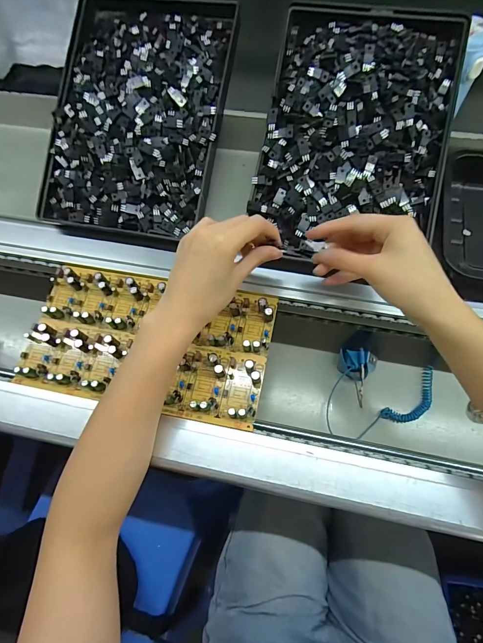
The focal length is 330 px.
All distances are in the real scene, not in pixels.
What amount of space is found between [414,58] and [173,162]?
27.7cm

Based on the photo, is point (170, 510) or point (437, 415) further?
point (170, 510)

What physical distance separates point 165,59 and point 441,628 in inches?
30.41

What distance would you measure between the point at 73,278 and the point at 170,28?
317 millimetres

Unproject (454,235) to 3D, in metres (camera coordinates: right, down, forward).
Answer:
(0.246, -0.098, 0.378)

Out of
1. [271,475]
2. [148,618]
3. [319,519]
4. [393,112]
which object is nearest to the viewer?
[271,475]

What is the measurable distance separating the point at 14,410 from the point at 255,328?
0.259m

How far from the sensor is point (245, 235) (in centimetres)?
27.7

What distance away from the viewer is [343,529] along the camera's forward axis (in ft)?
1.489

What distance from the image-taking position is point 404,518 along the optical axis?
0.272 m

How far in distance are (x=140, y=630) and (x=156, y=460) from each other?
393 millimetres

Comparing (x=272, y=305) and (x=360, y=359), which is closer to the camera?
(x=272, y=305)

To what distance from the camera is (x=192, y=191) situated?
0.392 metres

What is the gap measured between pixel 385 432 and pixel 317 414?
0.086 meters

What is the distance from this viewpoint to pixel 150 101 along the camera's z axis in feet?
1.283

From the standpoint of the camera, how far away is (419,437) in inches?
15.73

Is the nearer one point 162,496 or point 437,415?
point 437,415

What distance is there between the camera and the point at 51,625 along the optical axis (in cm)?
22.7

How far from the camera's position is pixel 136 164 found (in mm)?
385

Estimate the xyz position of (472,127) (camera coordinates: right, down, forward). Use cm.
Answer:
(130.3, -108.6, 188.1)

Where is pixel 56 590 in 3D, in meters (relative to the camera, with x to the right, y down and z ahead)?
(-0.137, 0.200, 0.242)

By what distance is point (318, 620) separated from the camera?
16.67 inches

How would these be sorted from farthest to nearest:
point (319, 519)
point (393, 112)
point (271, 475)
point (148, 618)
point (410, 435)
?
point (148, 618) → point (319, 519) → point (410, 435) → point (393, 112) → point (271, 475)
